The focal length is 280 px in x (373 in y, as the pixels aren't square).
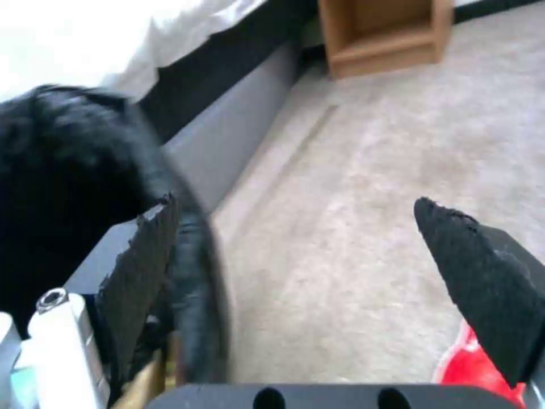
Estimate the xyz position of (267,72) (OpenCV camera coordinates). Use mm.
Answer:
(-24, -372, 1031)

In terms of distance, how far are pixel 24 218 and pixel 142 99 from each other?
437mm

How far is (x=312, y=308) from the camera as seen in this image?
46.2 centimetres

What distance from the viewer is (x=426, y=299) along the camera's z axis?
1.323ft

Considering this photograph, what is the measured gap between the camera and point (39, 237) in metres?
0.249

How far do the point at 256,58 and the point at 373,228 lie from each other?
0.619 meters

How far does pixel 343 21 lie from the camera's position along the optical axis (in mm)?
1183

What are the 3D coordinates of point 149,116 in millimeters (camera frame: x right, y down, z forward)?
(-291, -156, 642)

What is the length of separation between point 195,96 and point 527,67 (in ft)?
2.846

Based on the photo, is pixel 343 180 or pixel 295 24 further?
pixel 295 24

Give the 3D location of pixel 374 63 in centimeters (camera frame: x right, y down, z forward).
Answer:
(38.2, -40.1, 104.4)

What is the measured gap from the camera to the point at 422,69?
36.83 inches

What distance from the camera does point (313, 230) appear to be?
1.933 feet

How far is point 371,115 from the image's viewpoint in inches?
33.24

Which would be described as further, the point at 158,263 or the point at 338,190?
the point at 338,190

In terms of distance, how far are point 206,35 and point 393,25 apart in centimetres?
83.2

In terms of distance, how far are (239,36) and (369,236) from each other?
0.612m

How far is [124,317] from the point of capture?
0.081m

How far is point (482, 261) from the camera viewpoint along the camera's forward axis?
0.276ft

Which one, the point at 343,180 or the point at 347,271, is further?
the point at 343,180

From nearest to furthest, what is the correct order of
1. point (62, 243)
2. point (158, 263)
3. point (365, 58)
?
point (158, 263), point (62, 243), point (365, 58)

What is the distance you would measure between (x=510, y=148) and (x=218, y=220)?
26.07 inches

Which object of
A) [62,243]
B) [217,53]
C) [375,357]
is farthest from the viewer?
[217,53]
